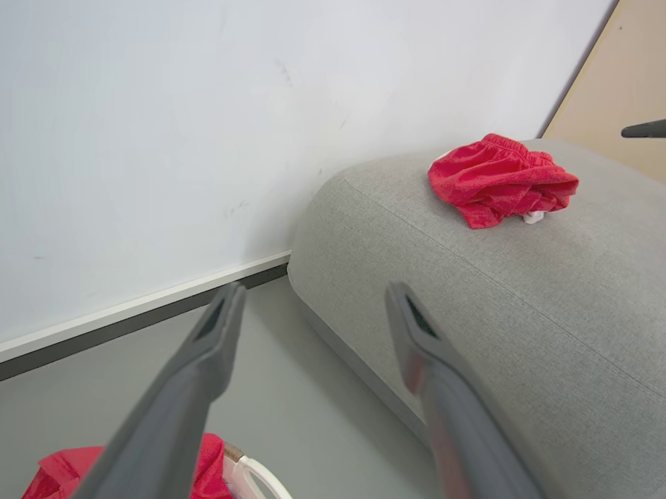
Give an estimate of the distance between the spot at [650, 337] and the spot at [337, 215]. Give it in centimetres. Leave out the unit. 38.7
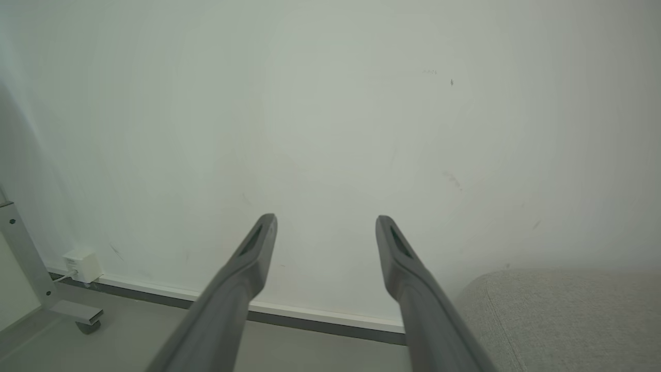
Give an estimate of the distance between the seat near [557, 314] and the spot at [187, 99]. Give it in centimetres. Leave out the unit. 69.4
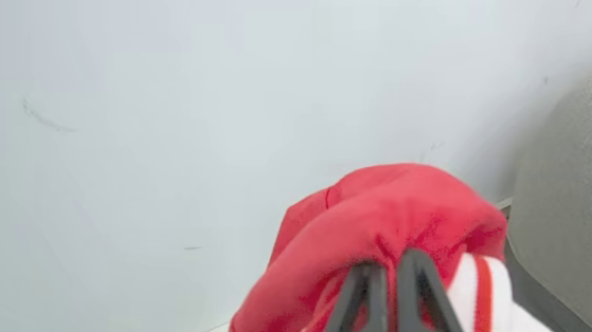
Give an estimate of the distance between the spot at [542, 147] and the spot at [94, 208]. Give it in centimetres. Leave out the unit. 44.6
